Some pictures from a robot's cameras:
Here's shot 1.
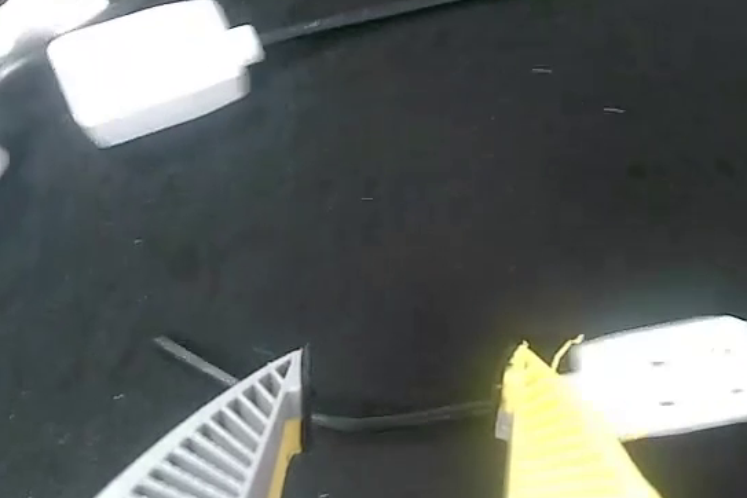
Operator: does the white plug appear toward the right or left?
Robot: left
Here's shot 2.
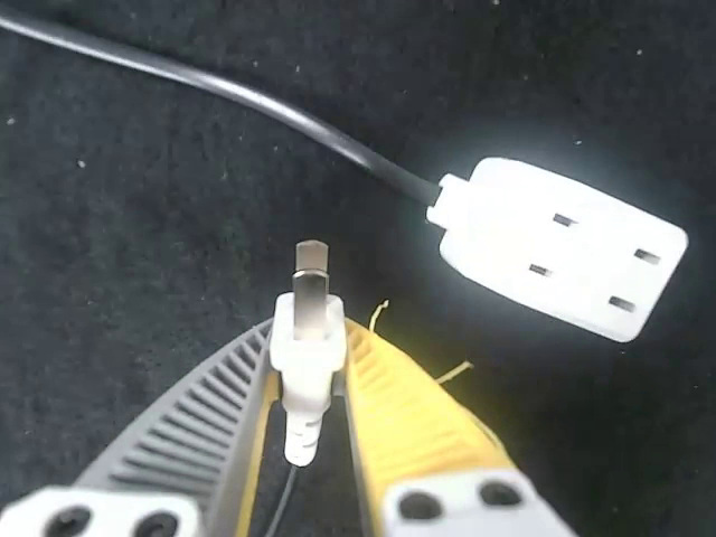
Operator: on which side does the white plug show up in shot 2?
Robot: right
